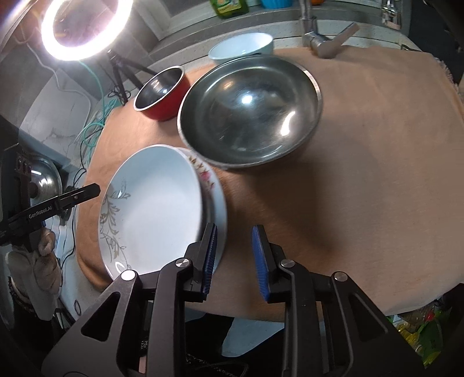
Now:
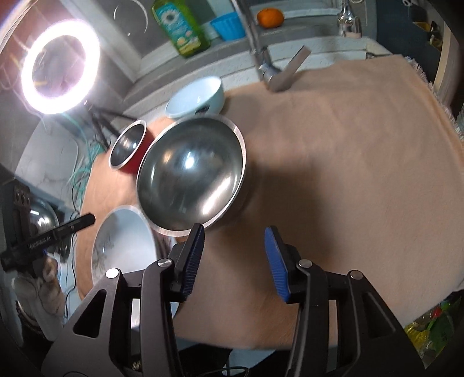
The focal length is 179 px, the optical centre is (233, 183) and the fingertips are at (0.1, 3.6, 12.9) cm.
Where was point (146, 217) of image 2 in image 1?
[187, 146]
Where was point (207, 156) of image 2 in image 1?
[268, 94]
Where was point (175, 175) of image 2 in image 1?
[229, 108]
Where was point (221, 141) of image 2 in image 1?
[286, 80]
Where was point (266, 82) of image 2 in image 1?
[312, 47]
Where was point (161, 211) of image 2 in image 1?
[208, 142]
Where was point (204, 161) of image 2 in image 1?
[264, 98]
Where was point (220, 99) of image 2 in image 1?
[272, 51]
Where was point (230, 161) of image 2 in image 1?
[298, 103]
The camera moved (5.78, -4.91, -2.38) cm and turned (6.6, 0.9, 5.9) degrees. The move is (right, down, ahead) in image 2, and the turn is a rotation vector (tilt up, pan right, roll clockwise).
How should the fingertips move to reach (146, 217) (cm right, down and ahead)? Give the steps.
Match in image 1: (187, 146)
Lens distortion: too large to triangulate
Depth ≈ 18.2 cm
Right of the camera ≈ -9.8 cm
Down from the camera ≈ 3.8 cm
From the fingertips = (right, down, depth) - fingertips = (-9.8, 3.8, 18.2) - (0.1, 3.6, 12.9) = (-9.9, 0.2, 5.3) cm
Between the fingers? no
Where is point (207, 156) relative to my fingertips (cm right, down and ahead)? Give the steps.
Match in image 1: (268, 94)
Lens distortion: noticeable, but triangulation still works here
With the camera's turn undone = (268, 94) rotated by (-6.6, -0.9, -5.9) degrees = (256, 116)
Disparity in x = 256 - 207 = 49 px
Pixels from centre = 256 - 233 = 23 px
Depth = (focal length * move right - pixels from centre * move ahead) / disparity = (179 * 5.78 - 23 * (-2.38)) / 49 = (1034.62 - (-54.74)) / 49 = 1089.36 / 49 = 22.2 cm
Right of the camera = (x - centre x) * depth / focal length = (207 - 233) * 22.2 / 179 = -3.2 cm
Down from the camera = (y - centre y) * depth / focal length = (156 - 183) * 22.2 / 179 = -3.3 cm
From the fingertips = (right, down, depth) - fingertips = (-3.2, -3.3, 22.2) - (0.1, 3.6, 12.9) = (-3.3, -6.9, 9.3) cm
Between the fingers? no
